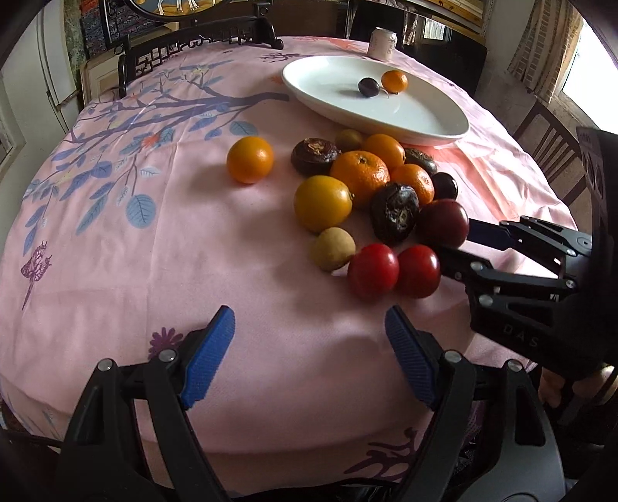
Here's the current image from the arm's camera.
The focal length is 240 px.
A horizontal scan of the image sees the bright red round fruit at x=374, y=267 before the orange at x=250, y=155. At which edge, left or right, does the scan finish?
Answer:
Left.
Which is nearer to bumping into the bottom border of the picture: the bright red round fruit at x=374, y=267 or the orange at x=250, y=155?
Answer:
The bright red round fruit.
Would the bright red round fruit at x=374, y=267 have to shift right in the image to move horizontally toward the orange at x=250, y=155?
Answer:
No.
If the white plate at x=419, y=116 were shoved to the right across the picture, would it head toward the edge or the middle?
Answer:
The edge.
